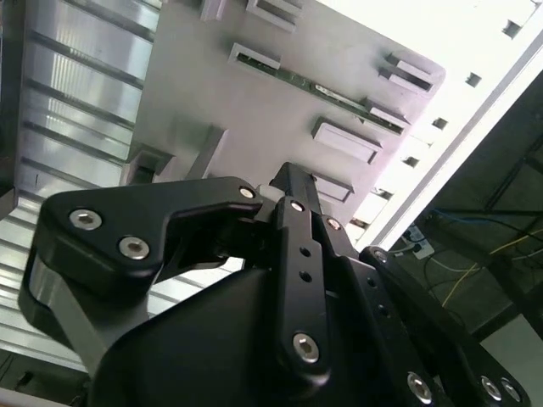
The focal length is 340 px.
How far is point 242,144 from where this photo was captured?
0.29m

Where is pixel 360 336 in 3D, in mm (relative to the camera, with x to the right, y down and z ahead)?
(22, 33, 81)

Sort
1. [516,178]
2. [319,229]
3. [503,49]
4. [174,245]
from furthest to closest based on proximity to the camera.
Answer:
[516,178]
[503,49]
[319,229]
[174,245]

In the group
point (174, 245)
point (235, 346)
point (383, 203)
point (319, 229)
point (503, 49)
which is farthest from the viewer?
point (383, 203)

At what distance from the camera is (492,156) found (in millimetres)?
1136

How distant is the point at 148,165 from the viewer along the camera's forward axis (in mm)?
296

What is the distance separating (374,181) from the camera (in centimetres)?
30.9

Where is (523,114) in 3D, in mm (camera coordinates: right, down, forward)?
(807, -278, 1060)

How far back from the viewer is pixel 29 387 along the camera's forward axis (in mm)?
2046

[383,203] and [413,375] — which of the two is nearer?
[413,375]

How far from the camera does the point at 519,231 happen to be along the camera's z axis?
1257 millimetres

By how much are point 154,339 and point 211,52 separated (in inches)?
9.48

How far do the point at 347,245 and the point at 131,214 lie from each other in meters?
0.07

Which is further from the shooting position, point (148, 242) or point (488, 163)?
point (488, 163)

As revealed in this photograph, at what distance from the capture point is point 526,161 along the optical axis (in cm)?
113.3

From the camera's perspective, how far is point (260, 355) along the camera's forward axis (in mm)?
68

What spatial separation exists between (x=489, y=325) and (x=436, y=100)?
69.22 inches

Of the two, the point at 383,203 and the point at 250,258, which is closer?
the point at 250,258

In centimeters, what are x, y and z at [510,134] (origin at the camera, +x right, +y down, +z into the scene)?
(79.1, -21.9, 109.5)

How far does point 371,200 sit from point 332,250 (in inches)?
9.02

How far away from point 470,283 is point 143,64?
5.313 ft

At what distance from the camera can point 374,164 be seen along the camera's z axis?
29.9 cm

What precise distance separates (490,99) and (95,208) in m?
0.31
